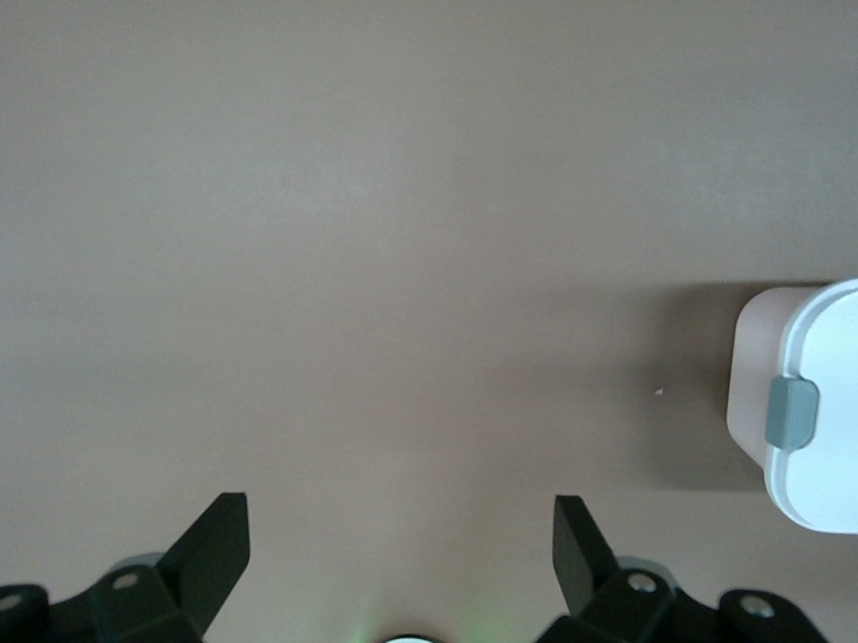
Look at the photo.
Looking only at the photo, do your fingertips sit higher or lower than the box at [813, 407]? lower
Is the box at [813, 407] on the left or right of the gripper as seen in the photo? right
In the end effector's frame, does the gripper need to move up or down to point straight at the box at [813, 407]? down
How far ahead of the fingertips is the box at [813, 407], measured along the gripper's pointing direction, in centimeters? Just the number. 28.2
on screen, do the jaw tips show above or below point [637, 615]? above
